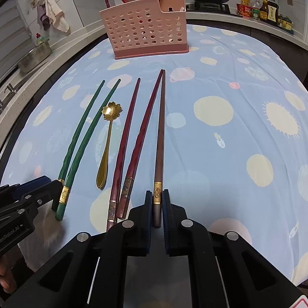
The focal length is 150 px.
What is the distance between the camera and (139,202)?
4.90 inches

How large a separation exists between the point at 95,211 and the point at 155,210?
60mm

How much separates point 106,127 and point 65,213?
0.117 metres

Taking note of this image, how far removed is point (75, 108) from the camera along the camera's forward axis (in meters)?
0.223

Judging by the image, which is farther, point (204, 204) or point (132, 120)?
point (132, 120)

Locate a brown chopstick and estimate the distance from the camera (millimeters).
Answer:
(160, 132), 159 millimeters

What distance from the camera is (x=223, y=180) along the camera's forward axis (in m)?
0.121

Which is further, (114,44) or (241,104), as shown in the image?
(114,44)

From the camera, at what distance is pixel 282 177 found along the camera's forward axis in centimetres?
10.7

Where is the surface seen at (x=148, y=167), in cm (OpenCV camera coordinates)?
(-0.6, 1.3, 14.1)

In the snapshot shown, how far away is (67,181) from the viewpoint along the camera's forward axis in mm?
149

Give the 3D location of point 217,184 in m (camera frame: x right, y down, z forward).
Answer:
(0.057, 0.026, 0.120)

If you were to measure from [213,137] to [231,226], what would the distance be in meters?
0.091

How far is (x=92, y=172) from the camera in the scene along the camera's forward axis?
15.0 centimetres

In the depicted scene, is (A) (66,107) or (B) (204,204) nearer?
(B) (204,204)

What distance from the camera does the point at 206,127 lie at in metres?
0.154

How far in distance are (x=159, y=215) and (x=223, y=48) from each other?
0.388 metres

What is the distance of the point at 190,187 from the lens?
0.405ft
